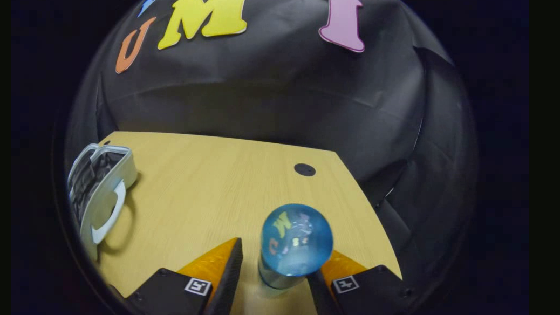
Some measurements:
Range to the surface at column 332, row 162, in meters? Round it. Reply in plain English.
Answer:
0.50 metres.
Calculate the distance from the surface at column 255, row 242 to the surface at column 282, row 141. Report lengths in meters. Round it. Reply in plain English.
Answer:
0.40 metres
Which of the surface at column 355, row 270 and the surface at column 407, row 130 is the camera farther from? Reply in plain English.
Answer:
The surface at column 407, row 130 is the more distant one.
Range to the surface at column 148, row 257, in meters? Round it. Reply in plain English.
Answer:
Maybe 0.15 metres.
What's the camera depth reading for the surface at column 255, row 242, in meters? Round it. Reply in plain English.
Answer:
Its depth is about 0.23 metres.
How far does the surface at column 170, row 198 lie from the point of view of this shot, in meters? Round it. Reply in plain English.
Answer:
The camera is 0.27 metres from the surface at column 170, row 198.
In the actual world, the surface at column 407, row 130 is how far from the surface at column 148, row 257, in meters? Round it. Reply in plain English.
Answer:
They're about 0.87 metres apart.
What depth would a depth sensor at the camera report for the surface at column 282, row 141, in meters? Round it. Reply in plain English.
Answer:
0.56 metres.
